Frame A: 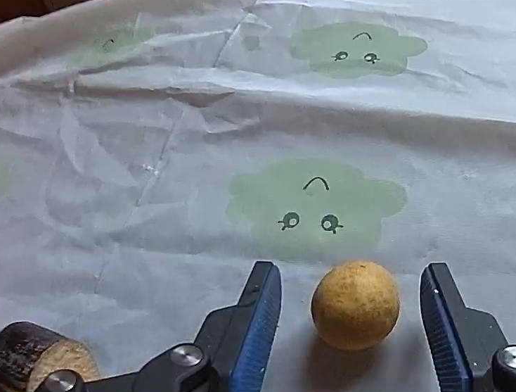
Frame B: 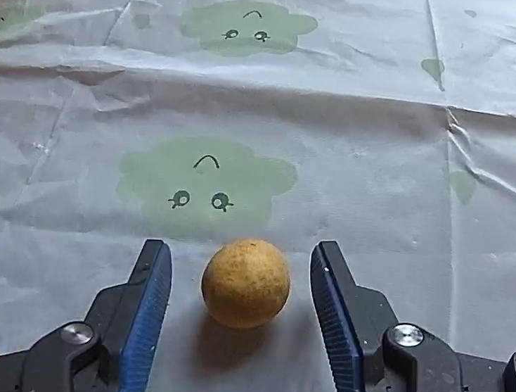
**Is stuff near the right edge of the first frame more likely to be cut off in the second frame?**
no

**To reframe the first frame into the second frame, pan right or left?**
right

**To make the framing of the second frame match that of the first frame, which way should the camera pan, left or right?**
left

